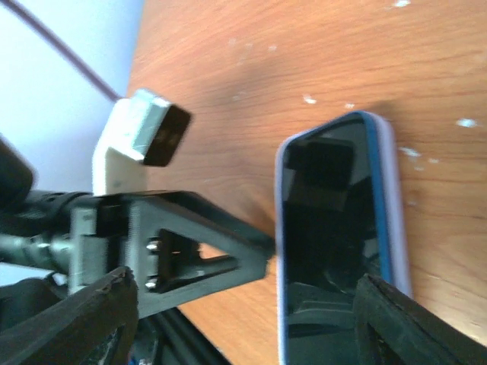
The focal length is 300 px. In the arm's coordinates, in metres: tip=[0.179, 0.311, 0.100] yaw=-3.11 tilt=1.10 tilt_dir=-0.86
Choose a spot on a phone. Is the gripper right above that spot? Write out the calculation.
Phone: at (340, 224)
Where the gripper would land: (387, 275)
Gap right in the picture ~ -0.013 m
Gap up in the picture ~ 0.026 m
Picture right, in the arm's axes = (cos(yaw), sin(yaw)) = (cos(-3.11), sin(-3.11)) = (-1.000, -0.032)
Picture up, in the arm's axes = (-sin(yaw), cos(yaw)) = (0.032, -1.000)
Move = gap right * picture right + gap up * picture up = -0.013 * (-1.000, -0.032) + 0.026 * (0.032, -1.000) = (0.014, -0.026) m
New position = tip + move = (0.179, 0.311) + (0.014, -0.026) = (0.193, 0.285) m
Length of the move = sqrt(0.014**2 + (-0.026)**2) = 0.030 m
Lined up (within 0.02 m)? 0.030 >= 0.02, so no
